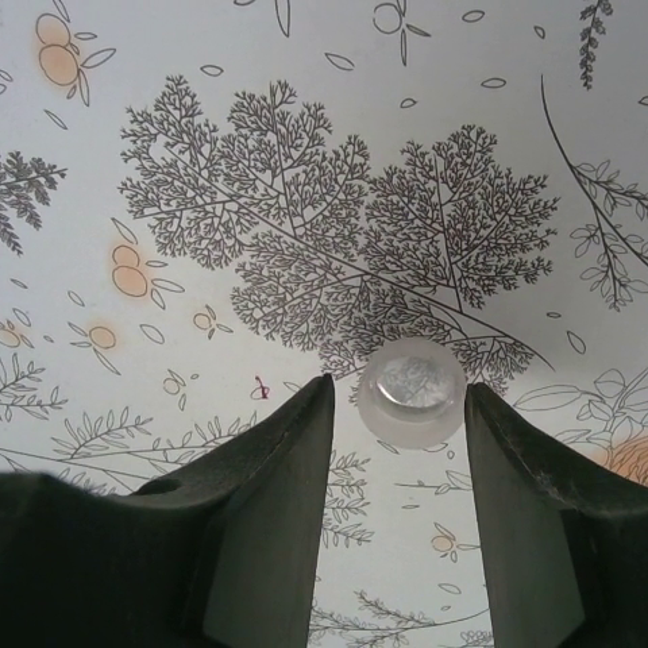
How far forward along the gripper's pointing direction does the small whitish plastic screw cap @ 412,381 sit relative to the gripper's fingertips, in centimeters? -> 0.9
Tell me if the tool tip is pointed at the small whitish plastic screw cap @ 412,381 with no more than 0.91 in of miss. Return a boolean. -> true
